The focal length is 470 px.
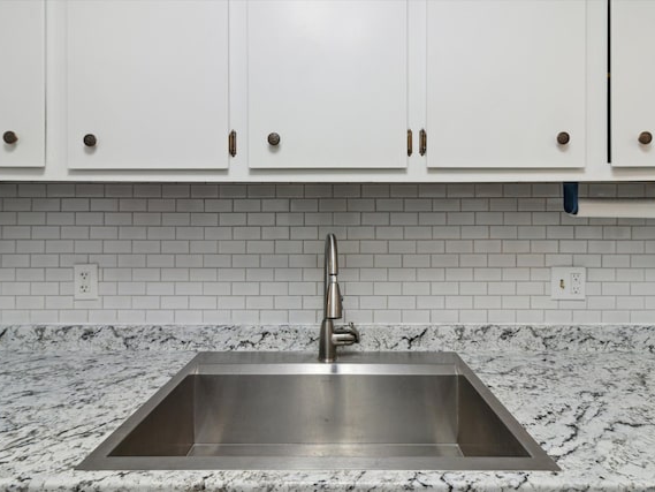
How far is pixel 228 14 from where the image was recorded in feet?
3.77

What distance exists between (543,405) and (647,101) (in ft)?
2.50

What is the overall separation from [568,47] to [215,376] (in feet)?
4.12

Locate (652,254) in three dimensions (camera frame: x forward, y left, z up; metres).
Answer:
(1.45, -1.01, -0.03)

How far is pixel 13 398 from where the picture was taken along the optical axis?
106 cm

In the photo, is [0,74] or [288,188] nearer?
[0,74]

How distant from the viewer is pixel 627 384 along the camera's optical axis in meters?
1.14

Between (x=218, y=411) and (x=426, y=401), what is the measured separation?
0.58 metres

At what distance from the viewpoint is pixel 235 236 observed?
1.49 meters

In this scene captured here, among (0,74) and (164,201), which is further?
(164,201)

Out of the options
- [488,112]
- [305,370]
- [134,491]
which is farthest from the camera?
[305,370]

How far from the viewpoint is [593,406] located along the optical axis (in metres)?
1.00

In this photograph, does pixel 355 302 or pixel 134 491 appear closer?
pixel 134 491

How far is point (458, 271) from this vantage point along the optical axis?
1.47 metres

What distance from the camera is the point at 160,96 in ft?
3.79

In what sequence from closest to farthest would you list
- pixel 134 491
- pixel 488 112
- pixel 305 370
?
1. pixel 134 491
2. pixel 488 112
3. pixel 305 370

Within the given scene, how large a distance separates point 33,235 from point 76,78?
1.94ft

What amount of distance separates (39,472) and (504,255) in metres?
1.28

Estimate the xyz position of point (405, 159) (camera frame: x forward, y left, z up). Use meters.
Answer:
(1.15, -0.19, 0.21)

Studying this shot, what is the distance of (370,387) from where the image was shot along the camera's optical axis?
1.31 m

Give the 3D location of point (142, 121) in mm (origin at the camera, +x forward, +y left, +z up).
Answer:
(1156, 453, 304)

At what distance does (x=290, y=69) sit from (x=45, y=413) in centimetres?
93

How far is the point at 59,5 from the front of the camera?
116 cm
